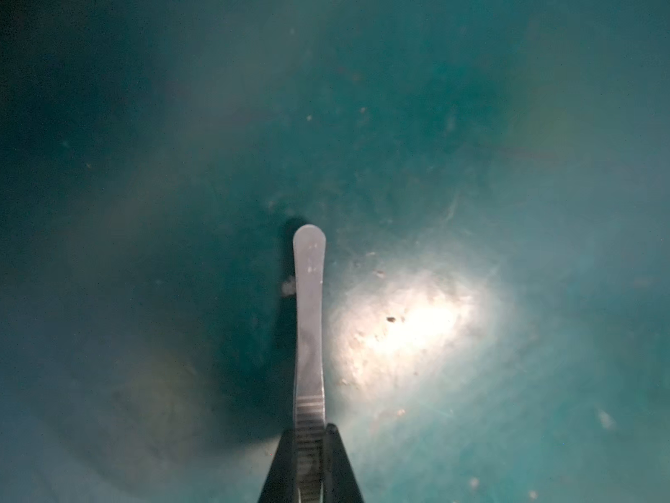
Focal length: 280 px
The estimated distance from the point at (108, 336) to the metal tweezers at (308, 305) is 2.5 in.
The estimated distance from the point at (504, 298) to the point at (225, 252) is 4.0 in.
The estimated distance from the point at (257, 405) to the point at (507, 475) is 4.4 in.
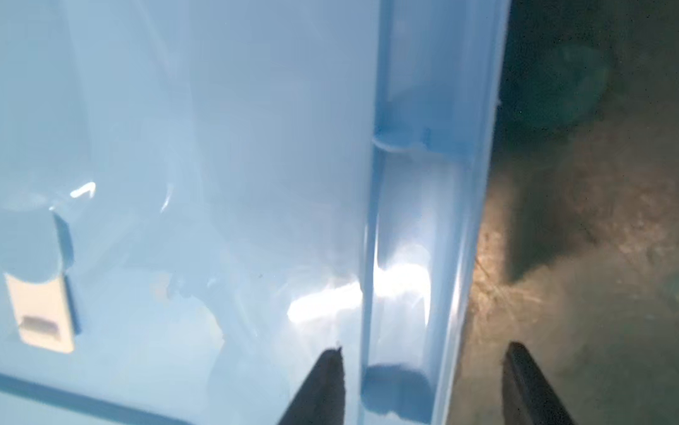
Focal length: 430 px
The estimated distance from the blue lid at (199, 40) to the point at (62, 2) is 1.2 in.
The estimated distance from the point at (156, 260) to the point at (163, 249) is 0.2 in.
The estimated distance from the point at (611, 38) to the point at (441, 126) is 1.5 in.
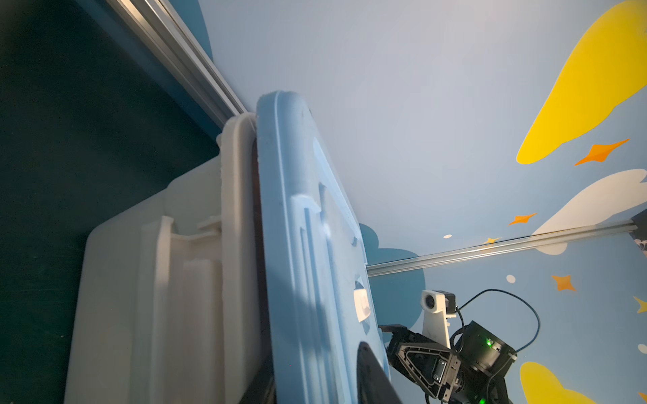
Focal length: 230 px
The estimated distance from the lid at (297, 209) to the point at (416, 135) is 14.4 in.
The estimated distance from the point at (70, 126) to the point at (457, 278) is 39.8 in.
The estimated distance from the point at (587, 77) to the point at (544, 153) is 6.1 in.
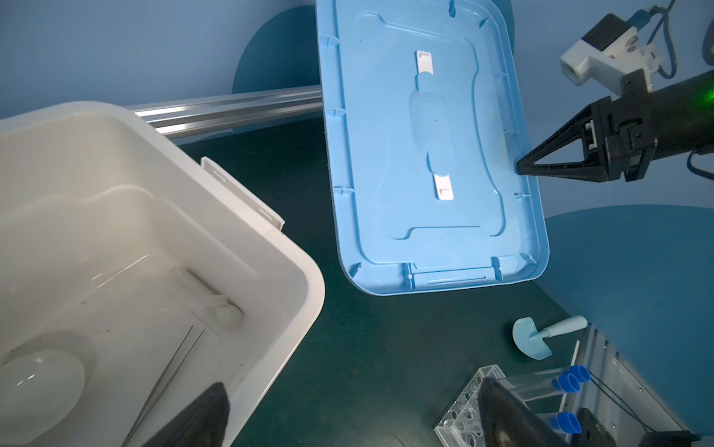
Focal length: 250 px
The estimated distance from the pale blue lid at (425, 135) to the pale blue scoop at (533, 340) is 17.3 in.
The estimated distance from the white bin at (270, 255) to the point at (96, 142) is 6.2 in.
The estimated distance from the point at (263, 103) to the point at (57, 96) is 9.0 in.
